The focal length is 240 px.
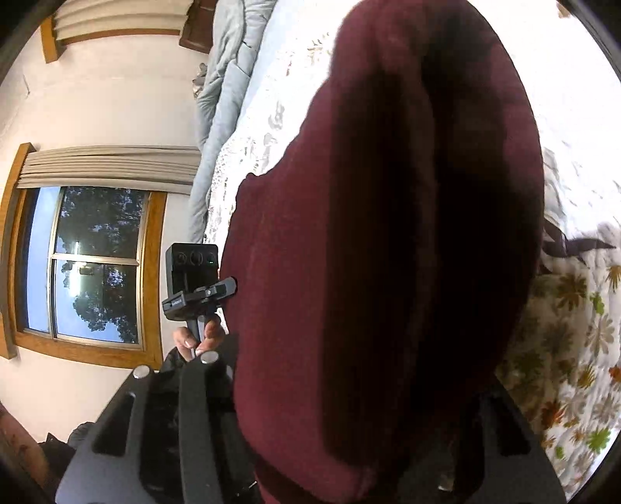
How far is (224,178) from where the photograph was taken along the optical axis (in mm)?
934

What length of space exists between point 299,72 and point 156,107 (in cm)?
206.1

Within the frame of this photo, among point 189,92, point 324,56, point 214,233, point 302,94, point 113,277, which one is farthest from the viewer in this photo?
point 189,92

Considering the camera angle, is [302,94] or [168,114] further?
[168,114]

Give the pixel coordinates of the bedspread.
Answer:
(582, 116)

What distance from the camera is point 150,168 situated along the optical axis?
1.43m

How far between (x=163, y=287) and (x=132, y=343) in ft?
1.83

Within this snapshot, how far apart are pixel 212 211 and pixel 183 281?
2.874 ft

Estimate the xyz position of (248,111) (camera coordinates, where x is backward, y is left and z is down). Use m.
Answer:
(-0.755, 0.236, -0.543)

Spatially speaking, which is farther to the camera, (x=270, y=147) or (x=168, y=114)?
(x=168, y=114)

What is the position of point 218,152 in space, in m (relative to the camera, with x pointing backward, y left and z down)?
(-0.936, 0.413, -0.463)

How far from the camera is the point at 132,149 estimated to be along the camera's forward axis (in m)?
1.34

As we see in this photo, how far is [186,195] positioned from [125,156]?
0.65m

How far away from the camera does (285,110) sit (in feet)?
1.23

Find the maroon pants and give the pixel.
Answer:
[388, 233]

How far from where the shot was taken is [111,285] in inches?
53.54

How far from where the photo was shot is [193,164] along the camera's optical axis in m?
1.60

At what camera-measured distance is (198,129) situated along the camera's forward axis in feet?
3.77

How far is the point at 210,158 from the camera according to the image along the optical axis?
3.116 ft

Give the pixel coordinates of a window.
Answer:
(93, 264)

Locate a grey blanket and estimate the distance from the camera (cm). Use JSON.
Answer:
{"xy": [225, 97], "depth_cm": 83.8}
